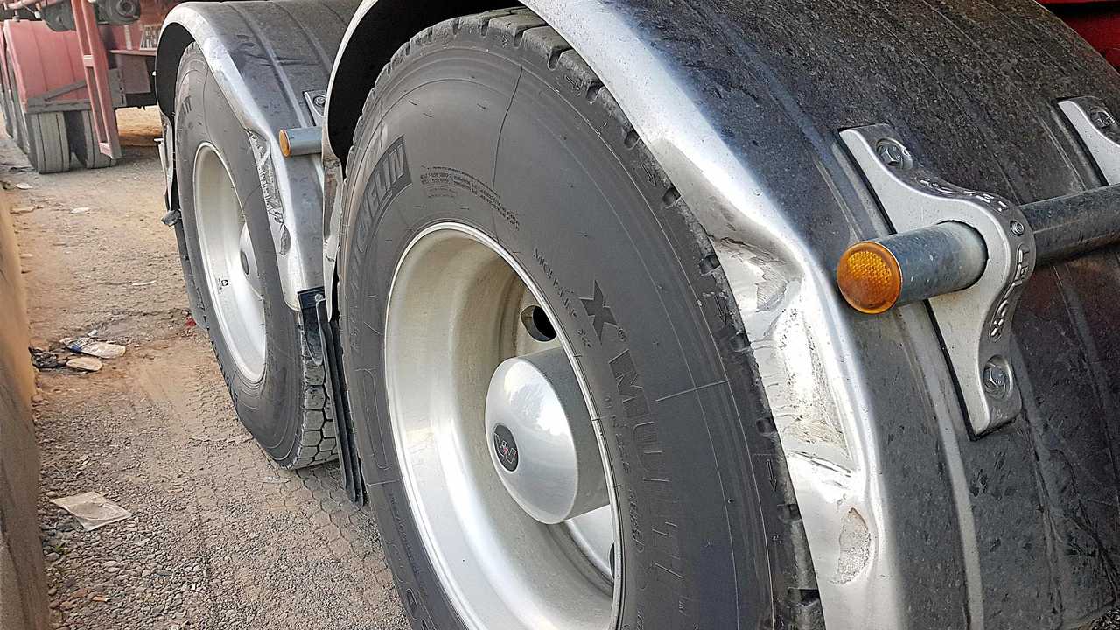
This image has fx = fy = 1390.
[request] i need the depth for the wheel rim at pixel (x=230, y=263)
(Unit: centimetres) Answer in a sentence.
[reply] In camera coordinates, the wheel rim at pixel (x=230, y=263) has a depth of 348.4 centimetres.
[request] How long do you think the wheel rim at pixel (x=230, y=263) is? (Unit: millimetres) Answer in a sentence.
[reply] Taking its longest dimension, the wheel rim at pixel (x=230, y=263) measures about 600 millimetres.
